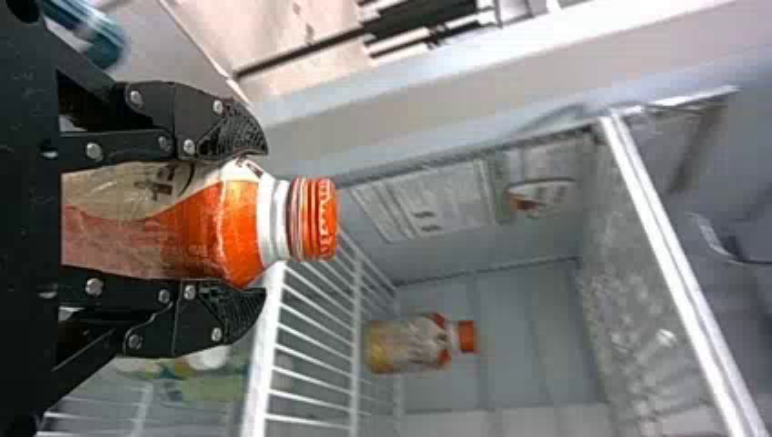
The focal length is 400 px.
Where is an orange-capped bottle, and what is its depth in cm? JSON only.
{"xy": [177, 219], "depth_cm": 13.8}
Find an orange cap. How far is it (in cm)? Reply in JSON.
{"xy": [467, 332], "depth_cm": 44.1}
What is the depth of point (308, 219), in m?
0.15
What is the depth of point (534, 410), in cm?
50.8
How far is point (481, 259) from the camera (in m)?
0.57
